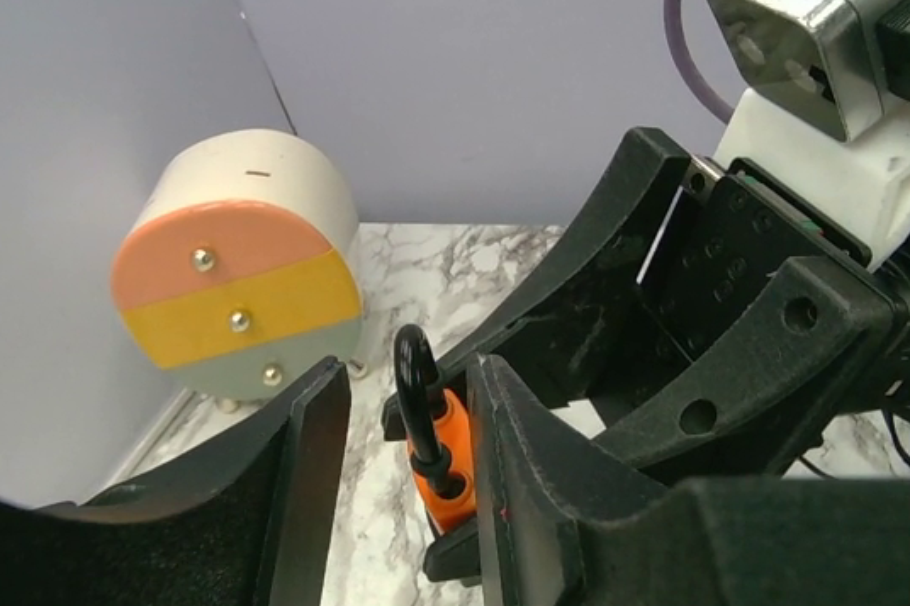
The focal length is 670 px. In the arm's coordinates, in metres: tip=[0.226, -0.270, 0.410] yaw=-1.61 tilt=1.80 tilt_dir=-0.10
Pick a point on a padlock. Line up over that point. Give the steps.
Padlock: pixel (447, 469)
Spot straight below the gripper: (425, 416)
Error right in the picture ≈ 0.000 m
Error up in the picture ≈ 0.002 m
Picture right, in the arm's axes = (cos(yaw), sin(yaw)) = (cos(-1.61), sin(-1.61)) = (-0.039, -0.999)
Picture up, in the arm's axes = (-sin(yaw), cos(yaw)) = (0.999, -0.039)
Move = error right × picture right + error up × picture up = 0.000 × (-0.039, -0.999) + 0.002 × (0.999, -0.039) = (0.002, 0.000) m
Target = tip + move = (0.226, -0.270) + (0.002, 0.000) = (0.228, -0.270) m
Distance to move = √(0.002² + 0.000²) = 0.002 m
Lined up before moving (within 0.02 m)? 0.002 < 0.02, so yes
